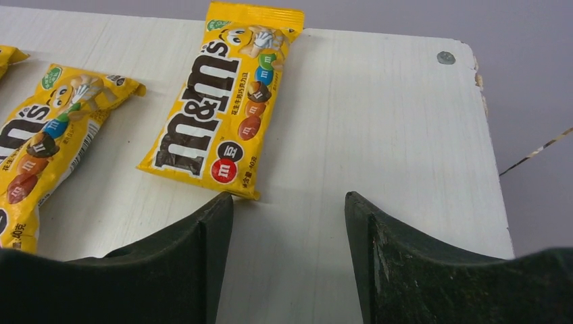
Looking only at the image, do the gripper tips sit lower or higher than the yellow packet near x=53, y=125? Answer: lower
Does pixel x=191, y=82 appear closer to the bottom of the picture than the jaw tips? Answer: no
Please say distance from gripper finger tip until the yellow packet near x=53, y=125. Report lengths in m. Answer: 0.121 metres
